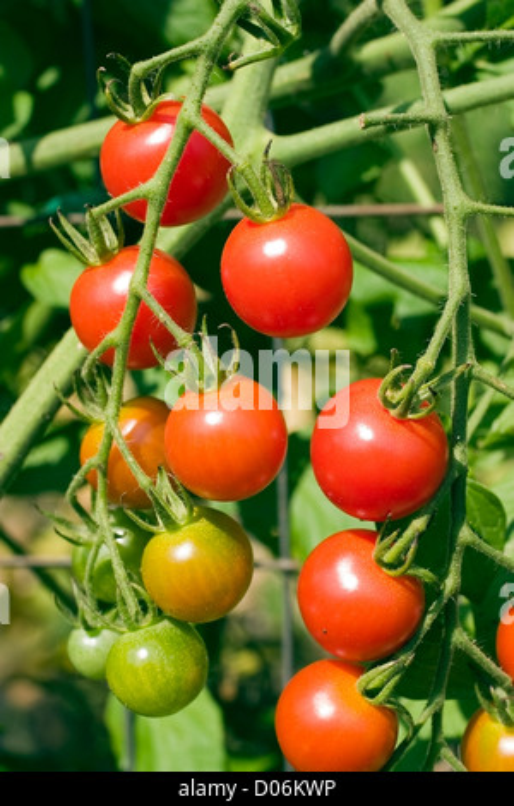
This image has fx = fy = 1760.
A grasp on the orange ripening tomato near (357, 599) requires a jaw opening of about 2.8 centimetres.
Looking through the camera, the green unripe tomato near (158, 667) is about 39.4 centimetres away.
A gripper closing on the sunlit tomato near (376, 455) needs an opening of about 3.0 centimetres.
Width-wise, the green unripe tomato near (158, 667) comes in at 2.3 centimetres.
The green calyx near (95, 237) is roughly 1.7 centimetres across.
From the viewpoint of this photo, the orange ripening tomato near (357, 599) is 38.3 centimetres away.
